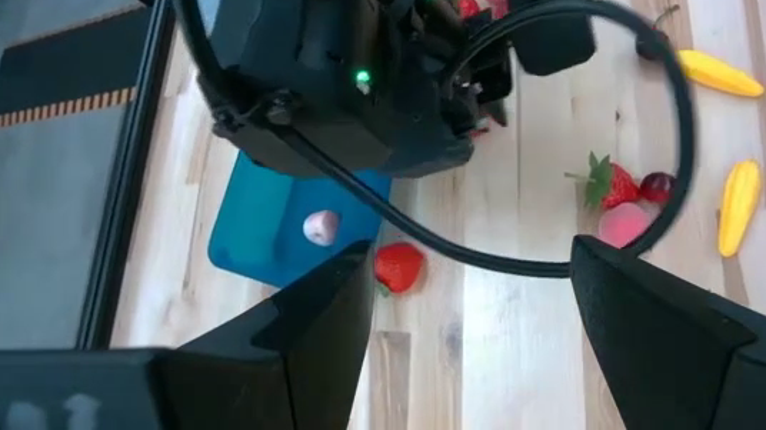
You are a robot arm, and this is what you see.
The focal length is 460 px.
> For a person facing the camera, which one is on their right, the strawberry near [399, 257] or the pink fruit near [625, 222]? Answer in JSON.
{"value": "the strawberry"}
> Turning the image 90 degrees clockwise, in which half would the pink fruit near [625, 222] land, top or bottom? Answer in JSON.
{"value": "bottom"}
